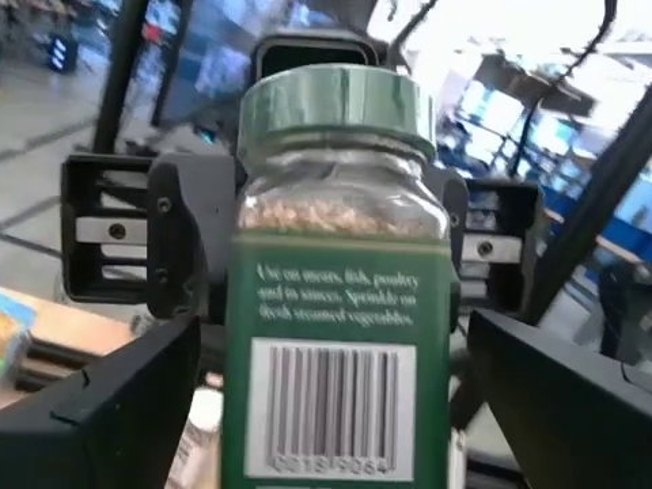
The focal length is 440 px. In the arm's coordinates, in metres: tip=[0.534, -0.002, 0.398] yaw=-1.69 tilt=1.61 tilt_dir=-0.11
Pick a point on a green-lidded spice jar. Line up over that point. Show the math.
Green-lidded spice jar: pixel (332, 258)
Where the gripper would land: (332, 325)
Offset right in the image ≈ -0.010 m
Offset up in the image ≈ -0.022 m, ignoring height (the point only appears above the landing spot because of the viewpoint)
Image right, in the arm's axes = (cos(yaw), sin(yaw)) = (cos(-1.69), sin(-1.69)) = (-0.119, -0.993)
Image up, in the arm's axes = (-sin(yaw), cos(yaw)) = (0.993, -0.119)
Move = offset right × image right + offset up × image up = -0.010 × (-0.119, -0.993) + (-0.022) × (0.993, -0.119) = (-0.021, 0.013) m
Goal = tip + move = (0.534, -0.002) + (-0.021, 0.013) = (0.513, 0.011) m
Length of the move = √((-0.021)² + 0.013²) = 0.025 m
Lined up before moving (within 0.02 m)? 0.025 ≥ 0.02, so no
